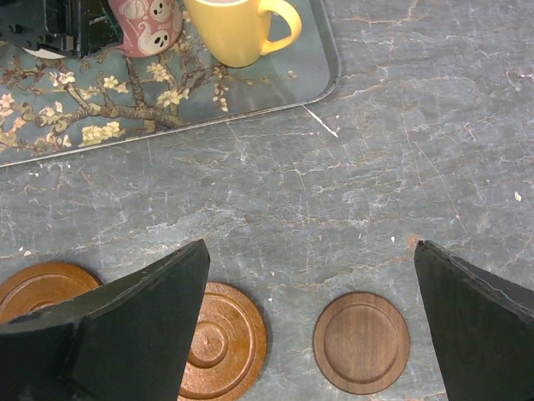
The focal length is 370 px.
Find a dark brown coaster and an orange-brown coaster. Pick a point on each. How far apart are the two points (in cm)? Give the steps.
Dark brown coaster: at (360, 331), depth ≈ 34.0 cm
Orange-brown coaster: at (48, 282), depth ≈ 33.3 cm
Difference in the image plane ≈ 28.8 cm
Depth difference = 34.0 − 33.3 = 0.7 cm
Total distance = √(difference in the image plane² + depth difference²) = √(28.8² + 0.7²) = 28.8 cm
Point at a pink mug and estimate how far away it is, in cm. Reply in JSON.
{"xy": [149, 17], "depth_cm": 35.1}
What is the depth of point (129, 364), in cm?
8.6
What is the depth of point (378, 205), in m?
0.377
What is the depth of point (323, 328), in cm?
33.8
